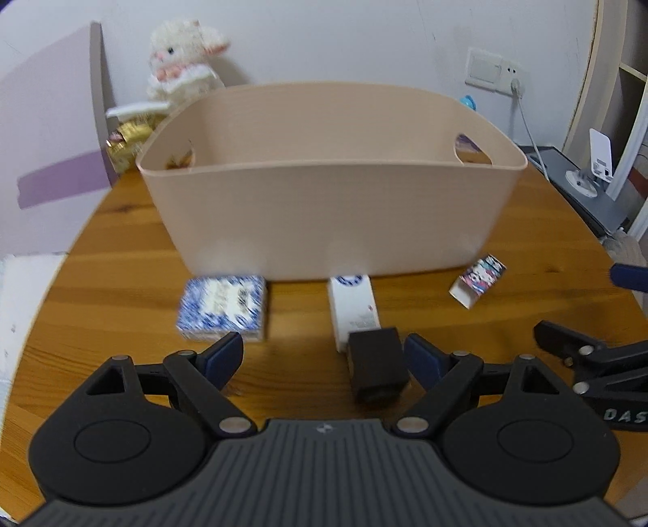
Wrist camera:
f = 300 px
- closest between the white box at (354,308) and the black box at (377,371): The black box.
- the beige plastic bin at (332,211) camera range: 187 millimeters.
- pixel (157,307) camera depth: 231 millimeters.
- depth reading for the white plush lamb at (184,61): 381 millimeters.
- closest to lens, the small colourful box at (478,280) or pixel (534,230): The small colourful box at (478,280).
- farther target (the gold packet at (130,138), the blue-and-white patterned box at (223,306)): The gold packet.
- farther item, the wooden table at (122,284) vs pixel (130,60): Pixel (130,60).
- pixel (507,293) observed depth: 249 millimeters.
